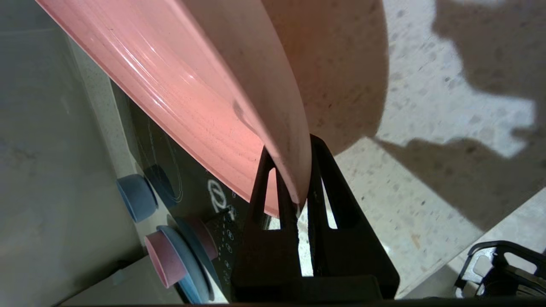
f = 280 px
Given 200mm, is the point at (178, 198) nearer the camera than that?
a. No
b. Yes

a

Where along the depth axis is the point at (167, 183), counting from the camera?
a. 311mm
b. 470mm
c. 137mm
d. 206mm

b

